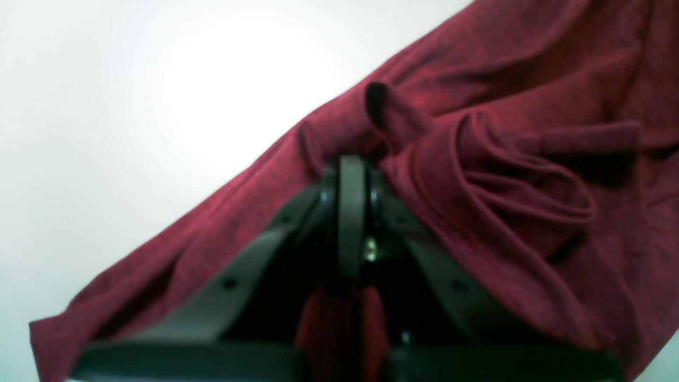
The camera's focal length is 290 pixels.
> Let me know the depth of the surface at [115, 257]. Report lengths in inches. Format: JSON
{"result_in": 5.7}
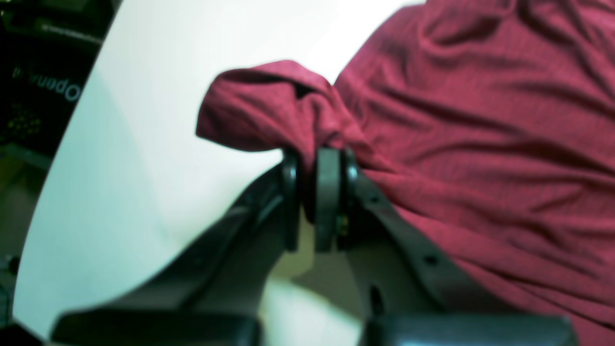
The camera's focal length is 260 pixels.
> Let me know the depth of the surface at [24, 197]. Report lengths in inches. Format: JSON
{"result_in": 38.4}
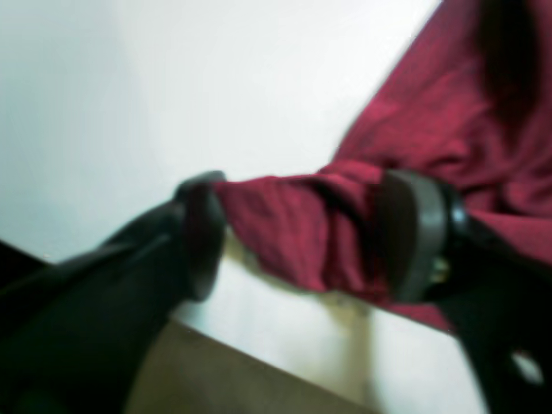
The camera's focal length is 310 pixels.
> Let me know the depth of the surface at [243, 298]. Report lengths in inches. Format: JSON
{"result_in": 5.9}
